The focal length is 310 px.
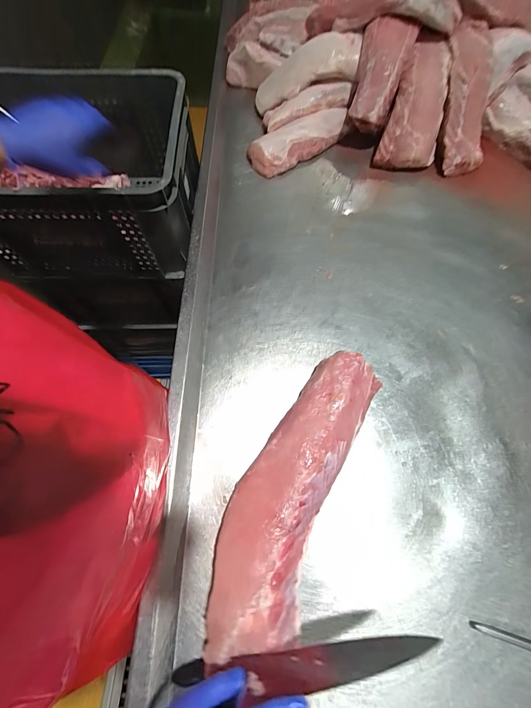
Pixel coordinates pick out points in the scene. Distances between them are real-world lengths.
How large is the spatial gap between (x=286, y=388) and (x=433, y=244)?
494 millimetres

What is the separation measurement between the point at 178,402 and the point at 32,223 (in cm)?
46.8

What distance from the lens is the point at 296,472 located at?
438 millimetres

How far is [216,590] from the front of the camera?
1.301 ft

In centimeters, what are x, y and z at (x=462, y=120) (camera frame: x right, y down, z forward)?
(51.0, -60.4, 79.4)

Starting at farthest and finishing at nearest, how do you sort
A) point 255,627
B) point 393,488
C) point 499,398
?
point 499,398, point 393,488, point 255,627

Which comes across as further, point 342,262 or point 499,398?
point 342,262

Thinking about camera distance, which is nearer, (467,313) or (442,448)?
(442,448)

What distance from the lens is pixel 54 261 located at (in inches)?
28.07

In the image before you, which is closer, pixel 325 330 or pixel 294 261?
pixel 325 330

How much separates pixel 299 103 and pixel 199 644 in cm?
115.3

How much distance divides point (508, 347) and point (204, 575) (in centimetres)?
66.7

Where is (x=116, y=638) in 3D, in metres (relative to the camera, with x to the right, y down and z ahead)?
(-0.187, 0.358, 0.386)

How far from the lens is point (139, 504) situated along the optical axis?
0.999 ft

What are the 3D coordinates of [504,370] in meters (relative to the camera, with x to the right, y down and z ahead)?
(0.447, 0.031, 0.573)

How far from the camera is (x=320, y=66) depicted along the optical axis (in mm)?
790

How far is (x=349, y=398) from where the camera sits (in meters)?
0.492

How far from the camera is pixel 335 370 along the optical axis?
1.682 ft

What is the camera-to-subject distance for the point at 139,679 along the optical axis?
1.230ft

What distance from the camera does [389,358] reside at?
1.912 feet

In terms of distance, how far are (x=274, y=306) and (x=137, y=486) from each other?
0.422m

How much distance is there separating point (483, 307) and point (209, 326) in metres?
0.565

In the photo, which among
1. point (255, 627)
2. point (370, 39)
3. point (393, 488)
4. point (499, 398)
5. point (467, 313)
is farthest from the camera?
point (370, 39)
